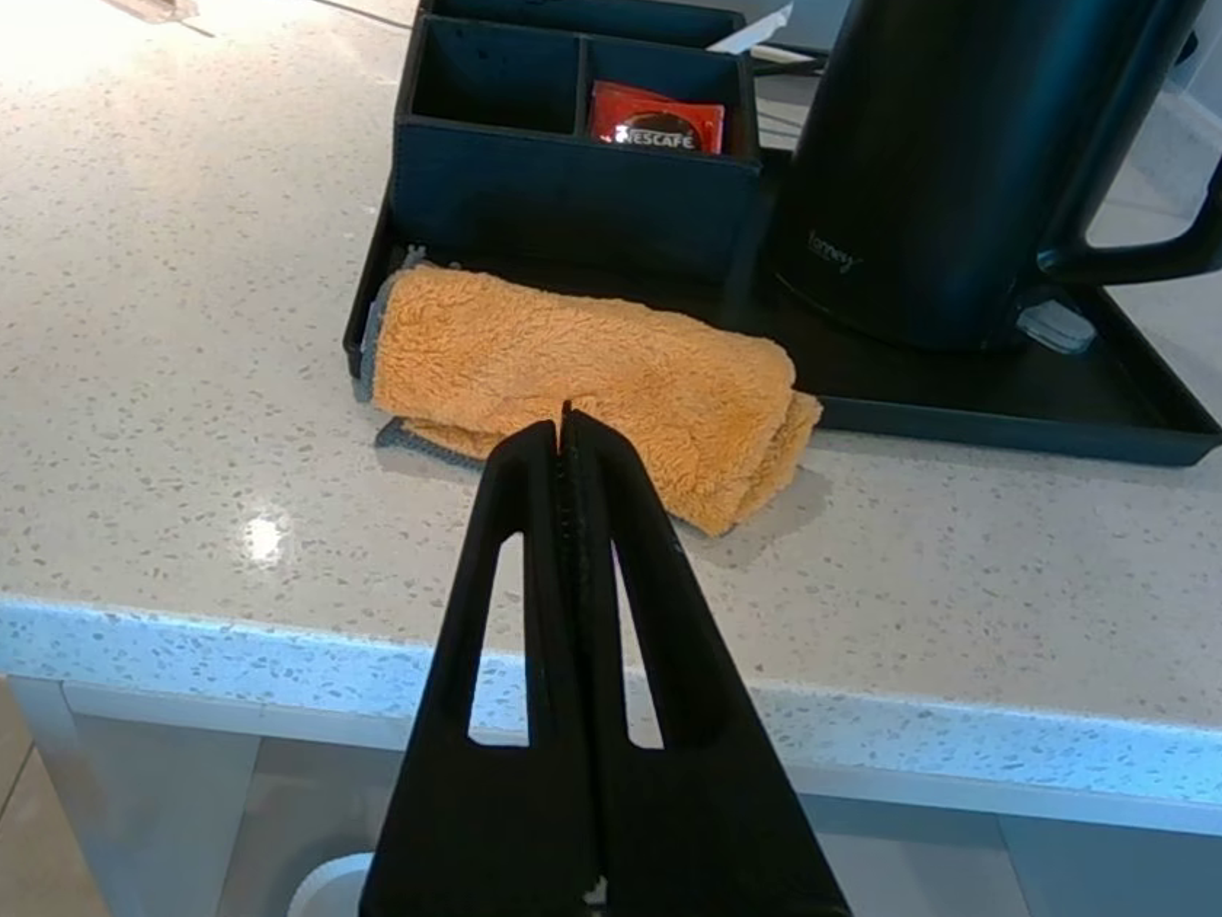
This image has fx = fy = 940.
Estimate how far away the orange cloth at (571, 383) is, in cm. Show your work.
Physical size ≈ 15.2 cm
Opposite edges: (381, 322), (799, 456)
Size in the image = √((799 − 381)² + (456 − 322)²) = 439 px
Distance = focal length × physical size / size in the image = 940 × 15.2 / 439 = 32.5 cm
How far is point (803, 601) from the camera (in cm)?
31.2
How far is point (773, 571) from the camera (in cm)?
32.0
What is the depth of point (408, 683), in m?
0.289
